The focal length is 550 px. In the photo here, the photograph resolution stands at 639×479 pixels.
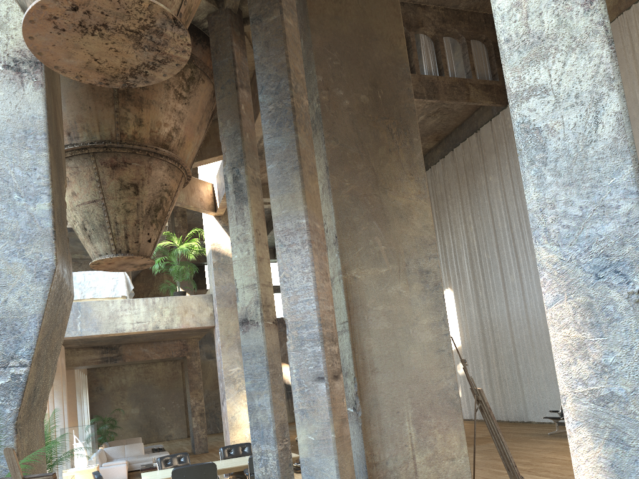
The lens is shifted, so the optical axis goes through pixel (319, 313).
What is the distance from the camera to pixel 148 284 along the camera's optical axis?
89.9 feet

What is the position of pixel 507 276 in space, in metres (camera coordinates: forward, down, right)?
(15.59, -1.05, 5.35)

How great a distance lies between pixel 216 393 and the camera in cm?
2791

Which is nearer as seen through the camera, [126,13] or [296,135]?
[126,13]

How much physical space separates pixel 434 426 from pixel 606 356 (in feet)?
12.4

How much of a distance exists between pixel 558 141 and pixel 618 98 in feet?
0.66

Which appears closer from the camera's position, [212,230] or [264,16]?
[264,16]

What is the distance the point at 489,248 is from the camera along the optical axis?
16.2 meters

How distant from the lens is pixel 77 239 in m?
13.9

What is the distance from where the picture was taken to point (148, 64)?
3.08m

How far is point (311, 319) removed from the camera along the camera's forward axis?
14.1ft

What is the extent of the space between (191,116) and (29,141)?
10.5ft

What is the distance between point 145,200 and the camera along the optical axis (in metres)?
6.95

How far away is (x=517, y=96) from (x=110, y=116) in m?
5.86

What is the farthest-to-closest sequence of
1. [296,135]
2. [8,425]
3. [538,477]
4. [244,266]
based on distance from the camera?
1. [538,477]
2. [244,266]
3. [296,135]
4. [8,425]

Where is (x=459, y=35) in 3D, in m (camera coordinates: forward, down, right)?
(15.15, -7.69, 3.87)

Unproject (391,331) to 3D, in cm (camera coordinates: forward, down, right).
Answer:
(530, 17, 70)

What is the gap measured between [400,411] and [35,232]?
11.4 ft

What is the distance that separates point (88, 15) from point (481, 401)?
479cm

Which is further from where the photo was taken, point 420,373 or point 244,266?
point 244,266

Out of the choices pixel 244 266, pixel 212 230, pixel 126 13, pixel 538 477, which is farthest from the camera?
pixel 212 230

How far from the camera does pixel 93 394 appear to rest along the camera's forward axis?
25.8m

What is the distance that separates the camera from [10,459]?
7.55 feet
